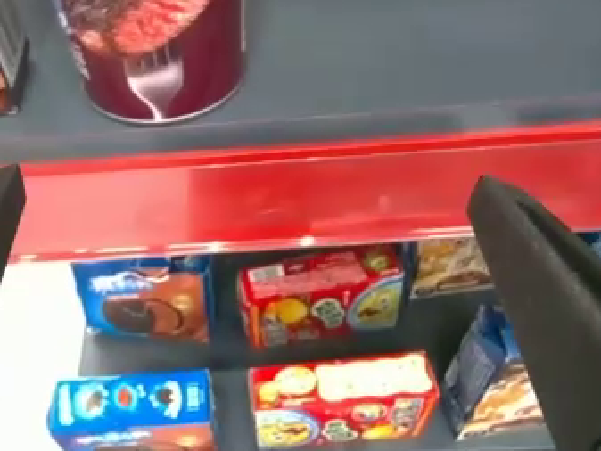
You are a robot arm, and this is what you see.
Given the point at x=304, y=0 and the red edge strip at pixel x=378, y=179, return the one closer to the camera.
red edge strip at pixel x=378, y=179
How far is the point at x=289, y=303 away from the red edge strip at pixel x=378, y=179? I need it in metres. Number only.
0.353
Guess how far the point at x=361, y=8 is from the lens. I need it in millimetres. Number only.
257
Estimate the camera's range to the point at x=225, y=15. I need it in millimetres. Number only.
194
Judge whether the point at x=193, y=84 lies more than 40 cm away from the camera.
No.
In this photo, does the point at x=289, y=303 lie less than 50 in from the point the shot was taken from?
Yes.
